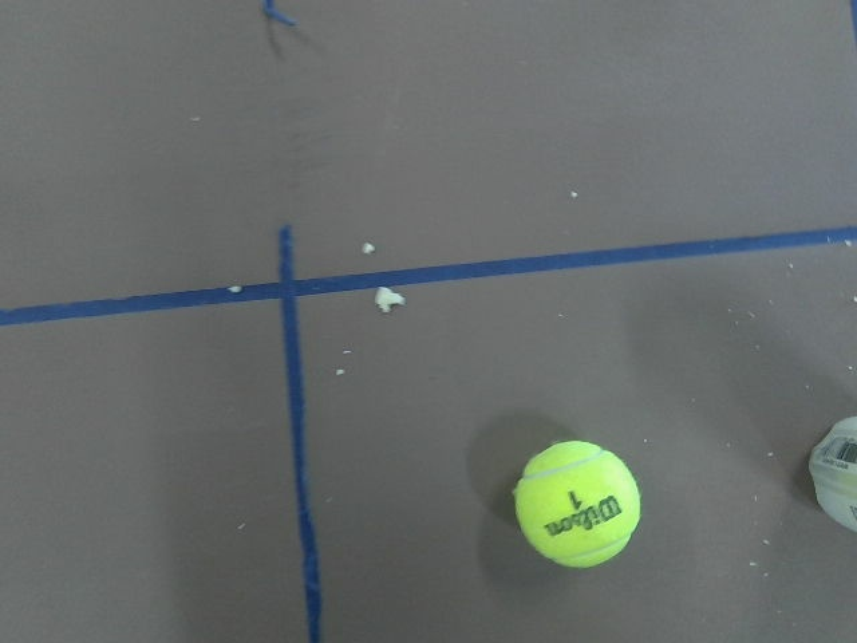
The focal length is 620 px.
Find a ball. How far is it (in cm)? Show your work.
Pixel: (576, 492)
Endpoints: (523, 477), (632, 531)
Apparent span = √((632 − 523)² + (531 − 477)²) = 122 px
True span ≈ 6.0 cm
Distance from the camera = focal length × true span ÷ apparent span = 620 × 6.0 ÷ 122 = 30.5 cm
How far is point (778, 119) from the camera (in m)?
0.375
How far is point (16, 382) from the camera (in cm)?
35.0
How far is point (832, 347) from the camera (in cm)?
37.0
